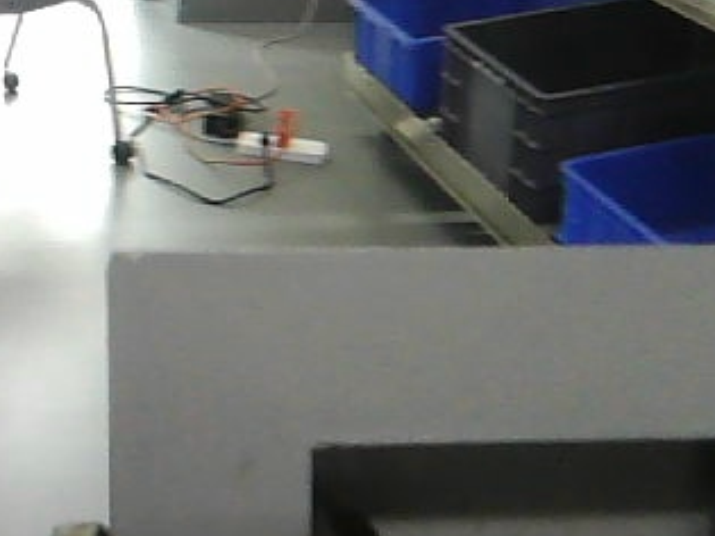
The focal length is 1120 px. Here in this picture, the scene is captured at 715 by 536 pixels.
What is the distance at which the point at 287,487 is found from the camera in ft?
0.37

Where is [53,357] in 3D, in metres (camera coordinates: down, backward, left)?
(0.157, -1.907, 0.531)

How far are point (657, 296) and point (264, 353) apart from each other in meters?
0.04

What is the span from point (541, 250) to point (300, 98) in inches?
119.51

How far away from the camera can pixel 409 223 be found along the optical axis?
254.2 centimetres

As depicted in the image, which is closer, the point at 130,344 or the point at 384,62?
the point at 130,344

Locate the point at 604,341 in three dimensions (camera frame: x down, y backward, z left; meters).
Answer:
(0.008, -0.119, -0.025)

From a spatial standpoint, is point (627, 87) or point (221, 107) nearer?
point (627, 87)

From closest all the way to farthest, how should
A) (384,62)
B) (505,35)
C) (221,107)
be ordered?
(505,35)
(384,62)
(221,107)

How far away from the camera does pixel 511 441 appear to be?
4.71 inches

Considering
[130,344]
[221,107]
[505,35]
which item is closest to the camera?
[130,344]

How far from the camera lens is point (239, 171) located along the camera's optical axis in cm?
266.4

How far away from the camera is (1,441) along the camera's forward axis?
168.6cm

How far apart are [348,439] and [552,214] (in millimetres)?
2023

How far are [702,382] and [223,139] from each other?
273.3cm

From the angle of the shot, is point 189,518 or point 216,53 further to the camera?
point 216,53

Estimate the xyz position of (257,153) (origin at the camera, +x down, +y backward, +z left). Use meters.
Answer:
(-0.284, -2.766, 0.247)

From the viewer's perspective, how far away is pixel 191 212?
2.46m

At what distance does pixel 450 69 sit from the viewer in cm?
231.8

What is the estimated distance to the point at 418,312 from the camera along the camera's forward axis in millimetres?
116

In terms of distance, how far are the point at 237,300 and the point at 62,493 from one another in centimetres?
159.2

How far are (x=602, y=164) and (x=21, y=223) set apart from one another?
3.805 feet

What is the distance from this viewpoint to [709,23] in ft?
5.52
